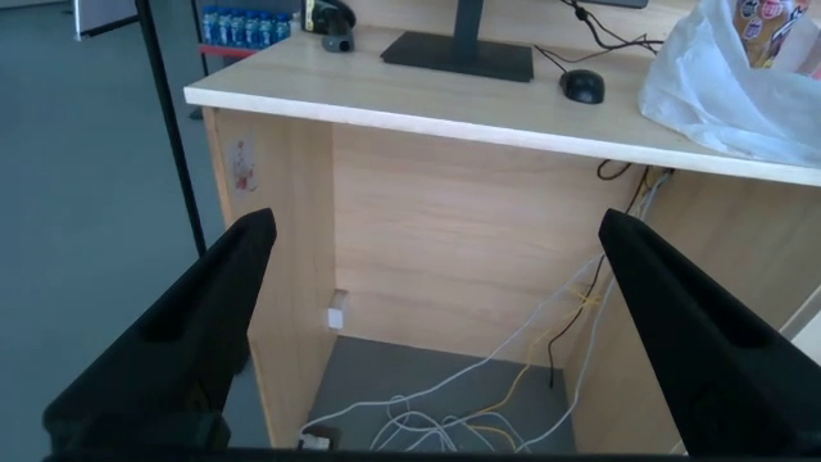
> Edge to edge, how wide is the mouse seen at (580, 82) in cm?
6 centimeters
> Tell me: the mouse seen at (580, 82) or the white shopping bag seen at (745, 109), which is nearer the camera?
The white shopping bag
